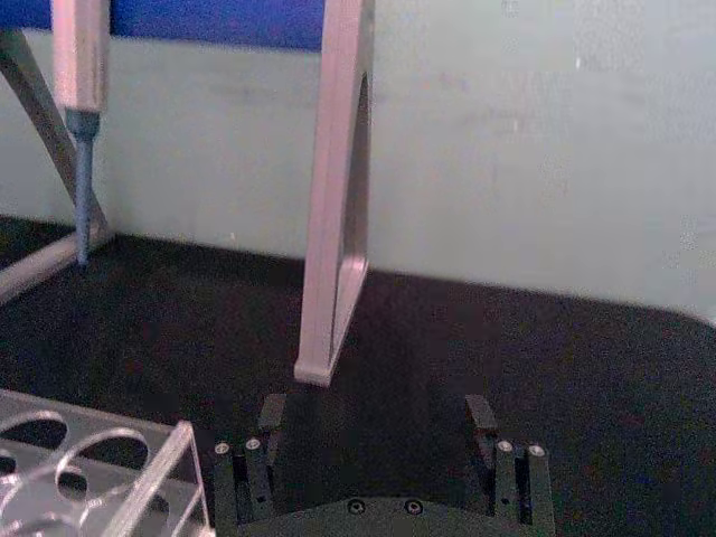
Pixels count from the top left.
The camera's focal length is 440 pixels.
Q: Tell me how far it is between the point at (209, 191) and the point at (503, 413). Give it in centimeters. A rough figure will do.
A: 35 cm
Q: Compute the depth of the point at (18, 243) in camera coordinates. Give it in centimeters. A rough figure will do.
A: 46 cm
Q: Please report the distance between the lens and the point at (209, 191). Give it in centimeters. A rough figure will do.
A: 46 cm
Q: How far away does the point at (109, 317) sit from the point where this was shot? Give it in centimeters. A rough figure will do.
A: 36 cm
Q: How distant is the point at (271, 210) from the point at (554, 138)? Give it in centimeters. A rough figure will do.
A: 27 cm
Q: The point at (109, 317) and the point at (496, 360): distance? Give it in centimeters. A rough figure will do.
A: 31 cm
Q: what depth is the point at (503, 413) at
Give it in centimeters. A rough figure will do.
A: 29 cm
